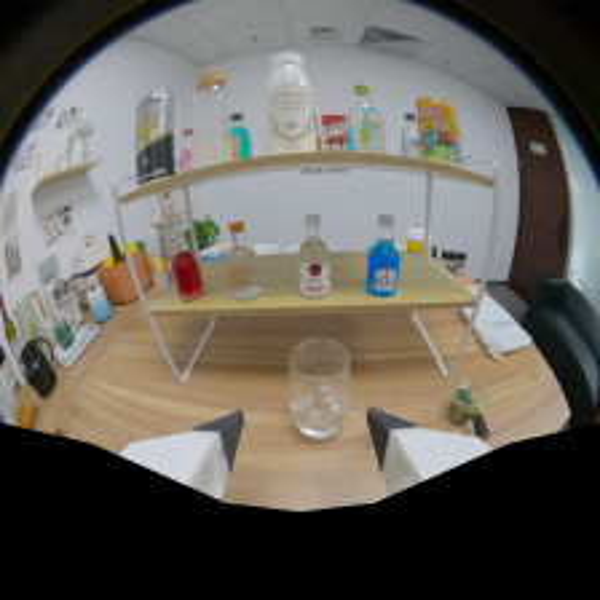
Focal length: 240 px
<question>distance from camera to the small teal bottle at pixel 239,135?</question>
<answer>about 28cm</answer>
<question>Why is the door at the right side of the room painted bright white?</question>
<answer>The door on the right is actually dark brown, not white.</answer>
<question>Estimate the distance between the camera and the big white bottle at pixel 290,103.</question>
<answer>about 17cm</answer>
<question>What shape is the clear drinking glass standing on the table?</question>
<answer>Rounded, like a tumbler</answer>
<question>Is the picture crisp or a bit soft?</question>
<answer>A bit soft and blurry</answer>
